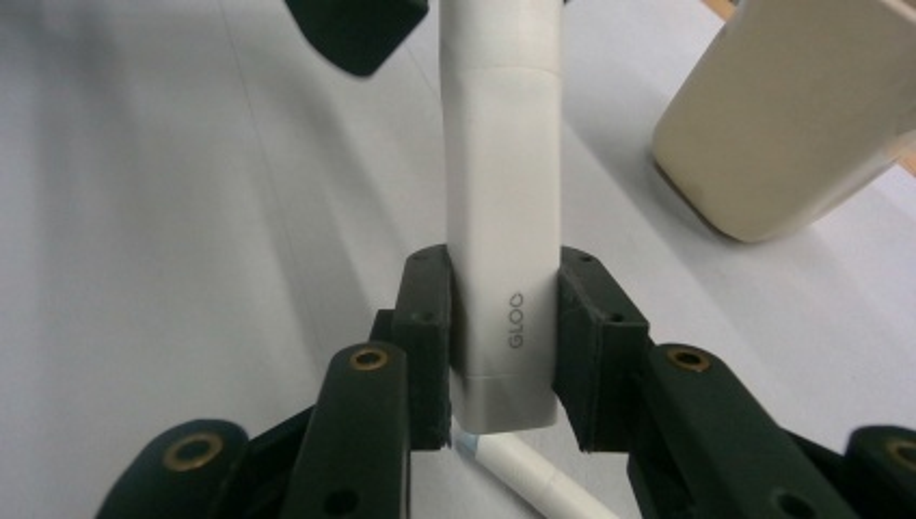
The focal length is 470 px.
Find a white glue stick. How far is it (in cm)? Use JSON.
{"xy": [504, 163], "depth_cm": 7.8}
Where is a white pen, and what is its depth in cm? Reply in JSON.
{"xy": [528, 481], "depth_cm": 13.6}
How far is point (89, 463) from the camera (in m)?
0.123
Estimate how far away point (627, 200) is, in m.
0.233
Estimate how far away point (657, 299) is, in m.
0.200
